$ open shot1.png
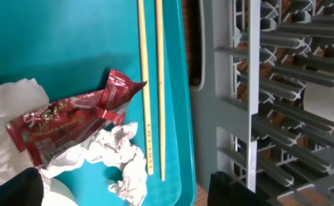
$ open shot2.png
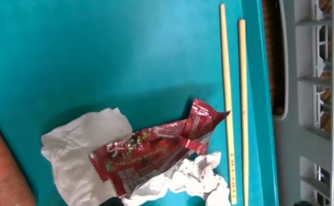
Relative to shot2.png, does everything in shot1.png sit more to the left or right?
left
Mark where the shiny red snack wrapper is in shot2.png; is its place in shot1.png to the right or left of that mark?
left
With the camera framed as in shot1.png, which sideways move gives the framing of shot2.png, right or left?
left
